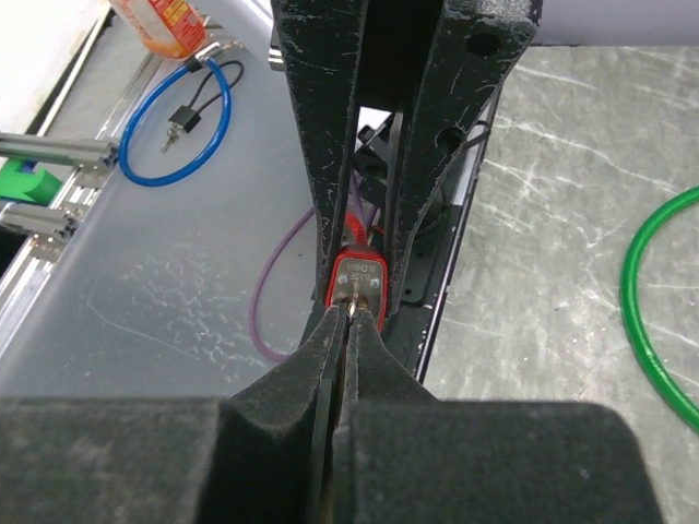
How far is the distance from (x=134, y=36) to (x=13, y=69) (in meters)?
0.569

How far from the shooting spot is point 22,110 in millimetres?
2288

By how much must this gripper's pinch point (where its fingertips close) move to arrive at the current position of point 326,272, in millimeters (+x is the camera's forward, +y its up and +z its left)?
(18, 14, 8)

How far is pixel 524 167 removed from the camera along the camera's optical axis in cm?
48.9

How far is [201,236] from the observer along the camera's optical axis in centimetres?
57.6

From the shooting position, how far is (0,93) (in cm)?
222.6

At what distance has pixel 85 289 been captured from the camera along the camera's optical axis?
0.600 m

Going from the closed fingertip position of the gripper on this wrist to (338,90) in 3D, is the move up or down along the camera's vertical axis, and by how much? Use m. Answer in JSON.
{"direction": "up", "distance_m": 0.062}

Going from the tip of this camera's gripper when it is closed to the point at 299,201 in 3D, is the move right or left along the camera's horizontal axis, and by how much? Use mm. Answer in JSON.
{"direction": "left", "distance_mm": 57}

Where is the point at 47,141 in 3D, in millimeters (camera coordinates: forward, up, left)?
(746, 187, 467)

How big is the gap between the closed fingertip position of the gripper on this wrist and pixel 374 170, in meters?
0.256

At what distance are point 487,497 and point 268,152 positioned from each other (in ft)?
1.993

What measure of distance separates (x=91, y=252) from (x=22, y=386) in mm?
176

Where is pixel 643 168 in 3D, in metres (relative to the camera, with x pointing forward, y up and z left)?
(0.448, 0.091, -0.287)

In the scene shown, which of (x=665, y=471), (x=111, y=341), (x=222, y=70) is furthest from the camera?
(x=222, y=70)

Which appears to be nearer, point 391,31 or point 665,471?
point 391,31

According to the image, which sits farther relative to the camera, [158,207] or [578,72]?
[158,207]

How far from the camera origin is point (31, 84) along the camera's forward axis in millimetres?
2331

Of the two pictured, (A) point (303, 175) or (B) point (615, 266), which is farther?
(A) point (303, 175)

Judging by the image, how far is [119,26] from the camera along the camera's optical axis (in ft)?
8.316

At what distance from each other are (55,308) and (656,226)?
67.7 centimetres

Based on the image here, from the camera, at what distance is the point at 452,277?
0.459 m

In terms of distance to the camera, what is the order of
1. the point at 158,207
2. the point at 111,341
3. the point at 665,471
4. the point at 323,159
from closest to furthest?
the point at 323,159 < the point at 665,471 < the point at 111,341 < the point at 158,207

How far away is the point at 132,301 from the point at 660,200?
0.572 meters

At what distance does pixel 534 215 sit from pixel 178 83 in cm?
56.6

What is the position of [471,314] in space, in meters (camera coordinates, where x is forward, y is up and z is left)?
(0.436, -0.049, -0.113)

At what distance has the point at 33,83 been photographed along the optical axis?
2.336m
